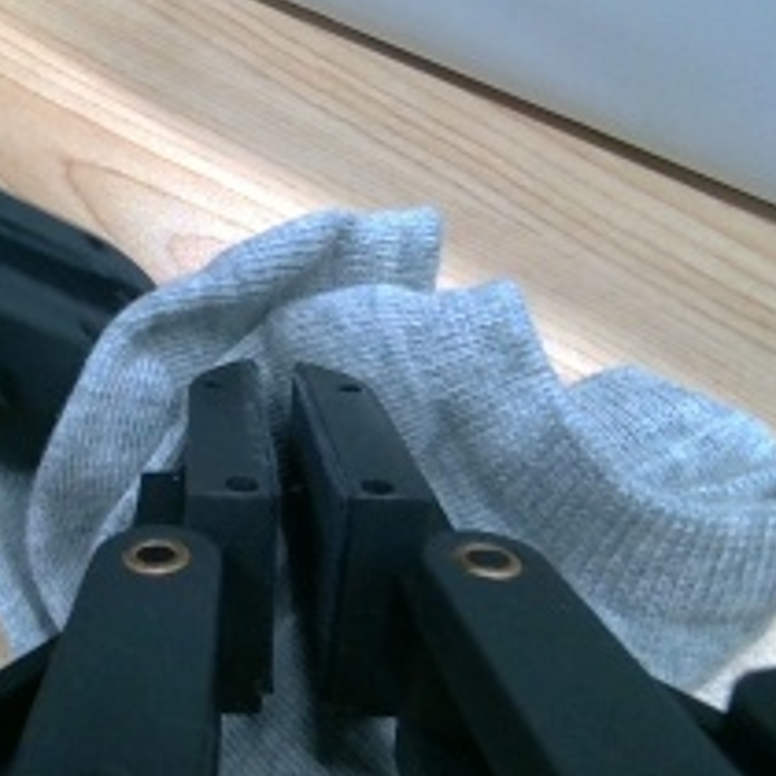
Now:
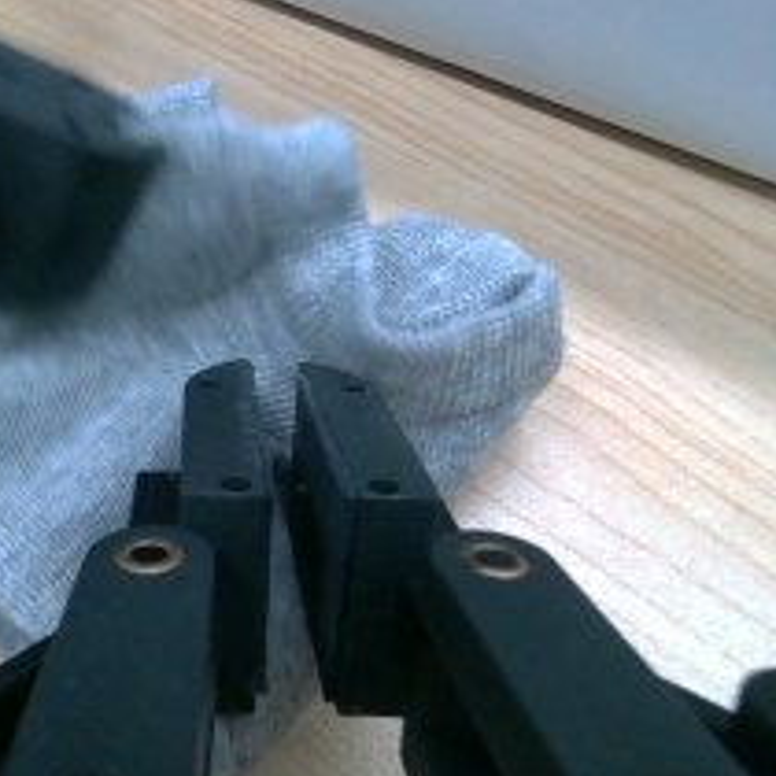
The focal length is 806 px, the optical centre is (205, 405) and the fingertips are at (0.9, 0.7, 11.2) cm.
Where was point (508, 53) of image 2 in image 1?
[631, 113]
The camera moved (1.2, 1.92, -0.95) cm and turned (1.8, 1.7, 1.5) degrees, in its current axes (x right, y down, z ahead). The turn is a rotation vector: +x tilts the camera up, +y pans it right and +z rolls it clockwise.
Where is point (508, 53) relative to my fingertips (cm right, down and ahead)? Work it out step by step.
Match in image 1: (631, 113)
Lens distortion: small
Corrected for the turn = (631, 113) rotated by (-1.8, -1.7, -1.5) degrees = (589, 135)
Parallax in y = 135 - 53 = 82 px
Pixels from centre = 135 - 405 = -270 px
Depth = (focal length · move down - pixels from centre · move ahead) / parallax = (806 · 1.92 - (-270) · (-0.95)) / 82 = (1547.52 - 256.5) / 82 = 1291.02 / 82 = 15.7 cm
Right of the camera = (x - centre x) · depth / focal length = (508 - 205) · 15.7 / 806 = 5.9 cm
Down from the camera = (y - centre y) · depth / focal length = (53 - 405) · 15.7 / 806 = -6.9 cm
Offset = (right, down, depth) - fingertips = (5.9, -6.9, 15.7) - (0.9, 0.7, 11.2) = (5.0, -7.6, 4.5) cm
Would the fingertips close on that exact spot? no
